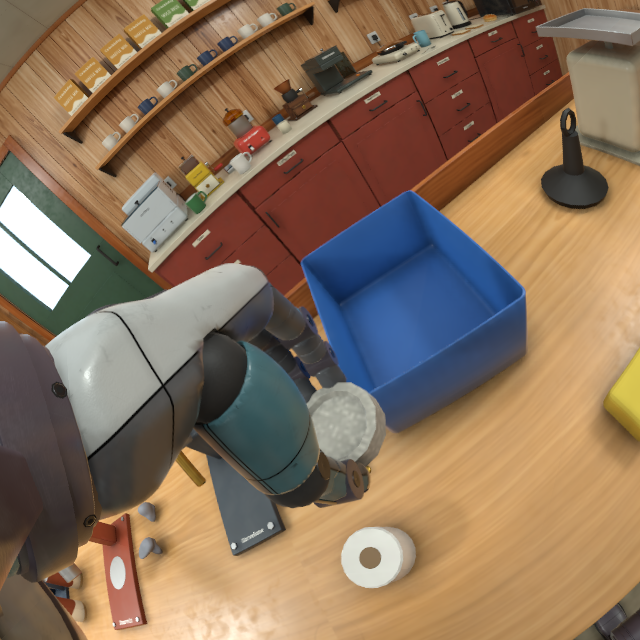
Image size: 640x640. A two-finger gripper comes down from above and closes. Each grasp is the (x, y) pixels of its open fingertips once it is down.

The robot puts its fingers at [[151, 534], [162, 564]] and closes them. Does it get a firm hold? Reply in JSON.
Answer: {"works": true}

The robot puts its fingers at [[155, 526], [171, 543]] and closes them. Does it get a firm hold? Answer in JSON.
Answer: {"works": false, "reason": "misses"}

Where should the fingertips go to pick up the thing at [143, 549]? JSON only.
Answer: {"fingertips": [[150, 536], [163, 562]]}

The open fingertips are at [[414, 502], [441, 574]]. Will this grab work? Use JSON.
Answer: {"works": false, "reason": "misses"}

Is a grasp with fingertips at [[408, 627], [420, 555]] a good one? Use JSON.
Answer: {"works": false, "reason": "slips"}

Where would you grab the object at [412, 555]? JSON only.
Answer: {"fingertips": [[375, 519], [388, 593]]}

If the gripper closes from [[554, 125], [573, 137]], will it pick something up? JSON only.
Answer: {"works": true}

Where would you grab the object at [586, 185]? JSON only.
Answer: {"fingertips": [[547, 128], [585, 131]]}

